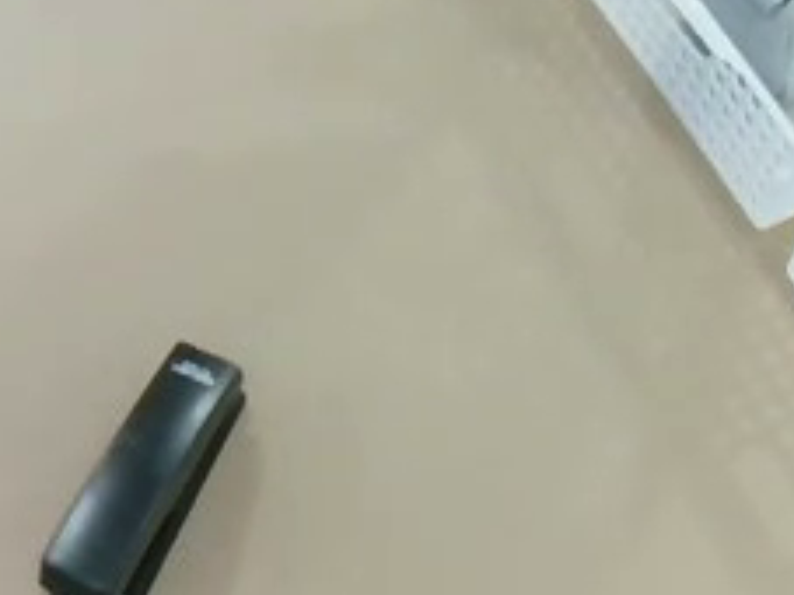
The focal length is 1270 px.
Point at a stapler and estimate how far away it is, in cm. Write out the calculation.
Position in the image: (145, 498)
Endpoints: (93, 475), (184, 522)
Size in the image = sqrt((184 - 93)^2 + (522 - 475)^2) = 102 px
Real size: about 3.7 cm
Distance = focal length * real size / size in the image = 1270 * 3.7 / 102 = 46.1 cm
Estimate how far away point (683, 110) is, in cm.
59.5
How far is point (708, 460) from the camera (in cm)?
53.4
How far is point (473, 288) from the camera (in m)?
0.55
